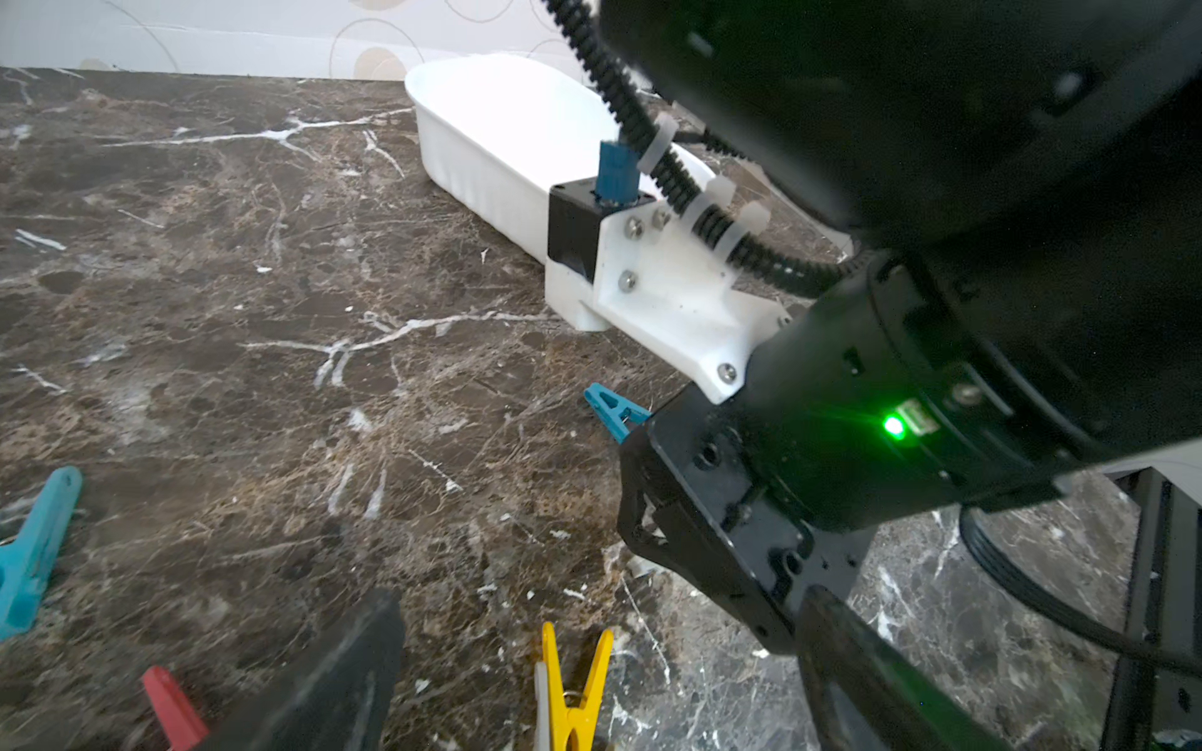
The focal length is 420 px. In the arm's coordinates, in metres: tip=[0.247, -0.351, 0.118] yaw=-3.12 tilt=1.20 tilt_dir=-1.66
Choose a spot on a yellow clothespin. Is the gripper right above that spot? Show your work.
Yellow clothespin: at (573, 689)
Spot straight below the gripper: (521, 681)
Gap right in the picture ≈ 0.022 m
Gap up in the picture ≈ -0.001 m
Picture right, in the arm's axes = (cos(yaw), sin(yaw)) = (cos(-3.12), sin(-3.12)) = (-1.000, -0.022)
Picture up, in the arm's axes = (-sin(yaw), cos(yaw)) = (0.022, -1.000)
Move = gap right × picture right + gap up × picture up = 0.022 × (-1.000, -0.022) + (-0.001) × (0.022, -1.000) = (-0.022, 0.001) m
New position = tip + move = (0.247, -0.351) + (-0.022, 0.001) = (0.225, -0.350) m
Length of the move = √((-0.022)² + 0.001²) = 0.022 m
Lined up (within 0.02 m)? 0.022 ≥ 0.02, so no
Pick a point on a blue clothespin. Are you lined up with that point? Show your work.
Blue clothespin: at (614, 408)
Spot straight below the gripper: (521, 681)
Gap right in the picture ≈ 0.040 m
Gap up in the picture ≈ 0.130 m
Picture right, in the arm's axes = (cos(yaw), sin(yaw)) = (cos(-3.12), sin(-3.12)) = (-1.000, -0.022)
Picture up, in the arm's axes = (-sin(yaw), cos(yaw)) = (0.022, -1.000)
Move = gap right × picture right + gap up × picture up = 0.040 × (-1.000, -0.022) + 0.130 × (0.022, -1.000) = (-0.037, -0.131) m
New position = tip + move = (0.247, -0.351) + (-0.037, -0.131) = (0.210, -0.482) m
Length of the move = √((-0.037)² + (-0.131)²) = 0.136 m
Lined up (within 0.02 m)? 0.136 ≥ 0.02, so no
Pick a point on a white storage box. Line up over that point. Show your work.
White storage box: at (494, 129)
Spot straight below the gripper: (521, 681)
Gap right in the picture ≈ -0.079 m
Gap up in the picture ≈ 0.415 m
Picture right, in the arm's axes = (cos(yaw), sin(yaw)) = (cos(-3.12), sin(-3.12)) = (-1.000, -0.022)
Picture up, in the arm's axes = (-sin(yaw), cos(yaw)) = (0.022, -1.000)
Move = gap right × picture right + gap up × picture up = -0.079 × (-1.000, -0.022) + 0.415 × (0.022, -1.000) = (0.088, -0.413) m
New position = tip + move = (0.247, -0.351) + (0.088, -0.413) = (0.335, -0.764) m
Length of the move = √(0.088² + (-0.413)²) = 0.422 m
Lined up before moving (within 0.02 m)? 0.422 ≥ 0.02, so no
